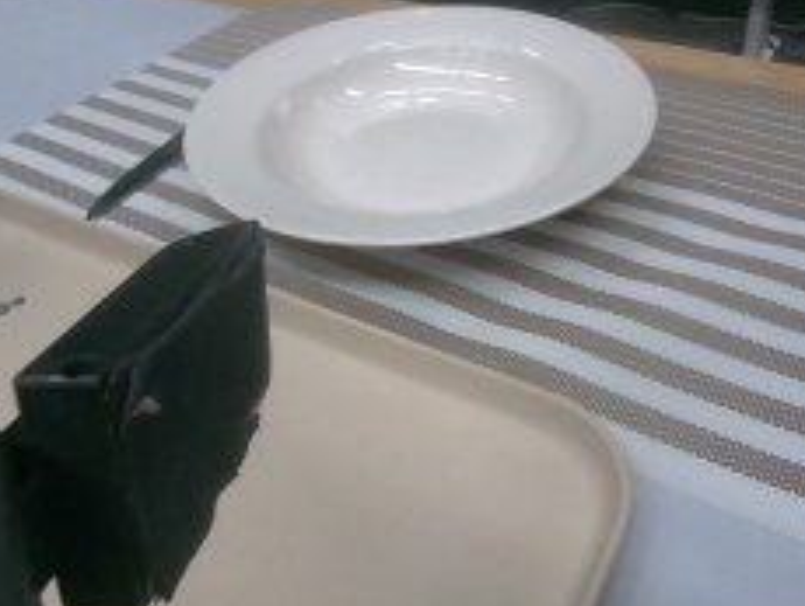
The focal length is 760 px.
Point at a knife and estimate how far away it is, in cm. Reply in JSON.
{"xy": [166, 155], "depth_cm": 38.4}
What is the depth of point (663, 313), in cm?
28.6
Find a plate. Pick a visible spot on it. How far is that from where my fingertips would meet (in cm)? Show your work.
Where the fingertips would meet: at (542, 271), depth ≈ 11.2 cm
Plate: at (418, 127), depth ≈ 38.7 cm
Forward = object depth − fingertip depth = 38.7 − 11.2 = 27.5 cm
Right of the fingertips ≈ -4.1 cm
Down from the fingertips ≈ -5.7 cm
Distance = √(forward² + right² + down²) = √(27.5² + (-4.1)² + (-5.7)²) = 28.4 cm
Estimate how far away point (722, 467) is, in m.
0.233
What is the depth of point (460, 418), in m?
0.249
